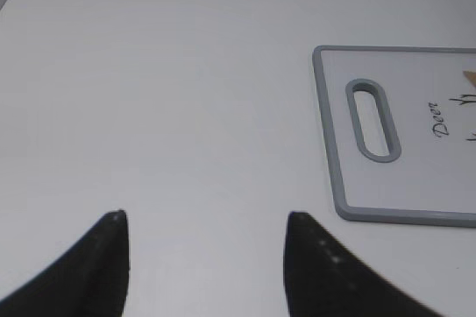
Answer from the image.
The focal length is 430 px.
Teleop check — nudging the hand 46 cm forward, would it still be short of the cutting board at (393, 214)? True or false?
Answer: false
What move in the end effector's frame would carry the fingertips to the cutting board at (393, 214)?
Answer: In the end effector's own frame, reaching the cutting board at (393, 214) takes a move of 15.9 cm to the right, 11.9 cm down and 21.1 cm forward.
